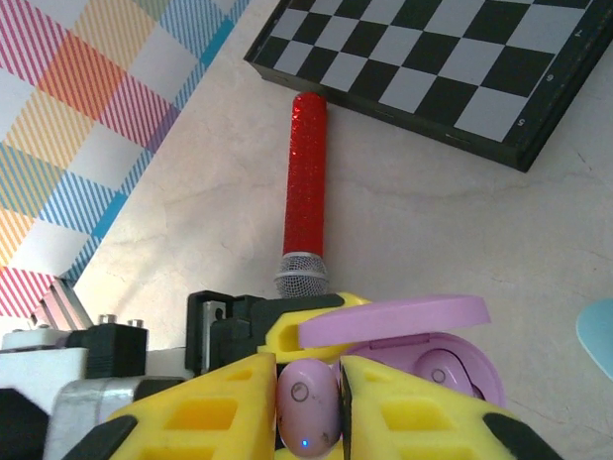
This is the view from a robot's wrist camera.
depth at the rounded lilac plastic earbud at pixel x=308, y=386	84 millimeters
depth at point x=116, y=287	554 millimeters
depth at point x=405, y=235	357 millimeters
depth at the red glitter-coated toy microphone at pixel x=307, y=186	389 millimeters
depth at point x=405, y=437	58 millimeters
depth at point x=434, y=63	349 millimeters
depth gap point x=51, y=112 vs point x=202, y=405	467 millimeters
